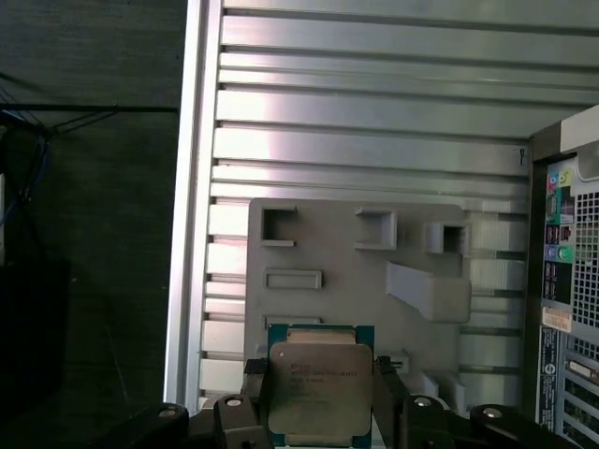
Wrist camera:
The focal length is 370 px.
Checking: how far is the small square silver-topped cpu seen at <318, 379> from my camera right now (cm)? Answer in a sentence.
The small square silver-topped cpu seen at <318, 379> appears at a camera distance of 15.2 centimetres.
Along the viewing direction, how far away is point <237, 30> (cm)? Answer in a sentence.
The estimated depth of point <237, 30> from the camera is 38.9 centimetres.
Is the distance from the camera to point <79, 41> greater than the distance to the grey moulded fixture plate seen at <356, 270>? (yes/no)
yes
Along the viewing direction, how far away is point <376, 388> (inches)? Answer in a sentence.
Point <376, 388> lies at roughly 5.7 inches from the camera.
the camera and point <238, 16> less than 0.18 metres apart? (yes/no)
no
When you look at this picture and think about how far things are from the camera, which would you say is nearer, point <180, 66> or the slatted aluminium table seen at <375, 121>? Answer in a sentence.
Between point <180, 66> and the slatted aluminium table seen at <375, 121>, the one that comes first in depth is the slatted aluminium table seen at <375, 121>.
